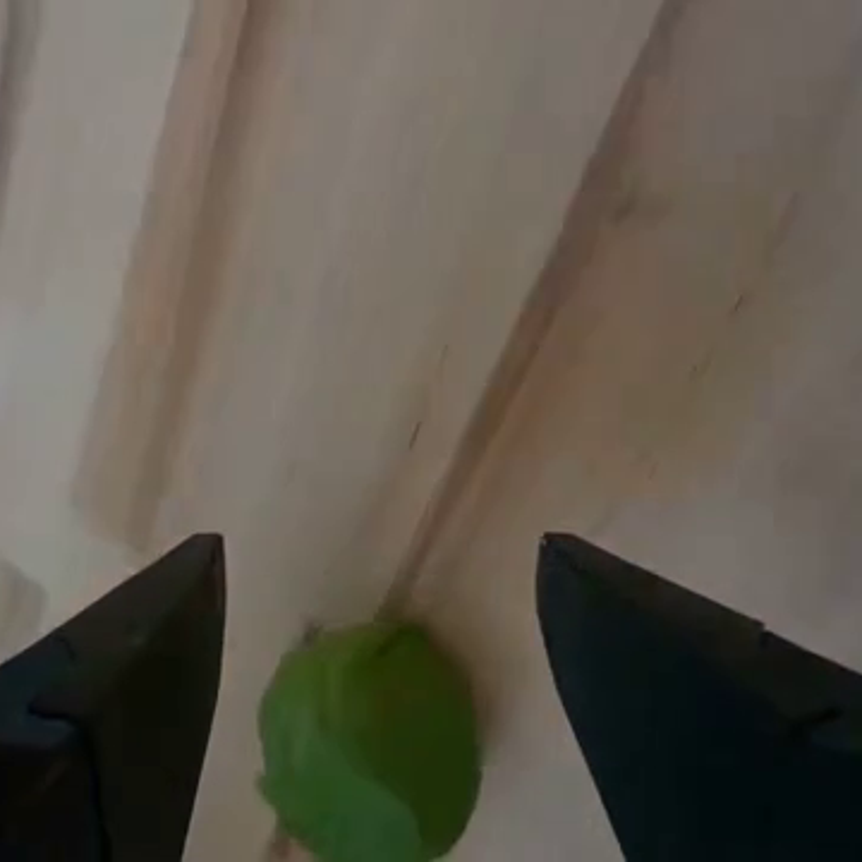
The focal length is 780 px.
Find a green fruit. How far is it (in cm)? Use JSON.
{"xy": [369, 726], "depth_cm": 15.6}
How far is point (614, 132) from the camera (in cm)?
14.3
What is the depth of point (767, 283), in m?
0.138
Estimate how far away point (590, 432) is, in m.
0.157
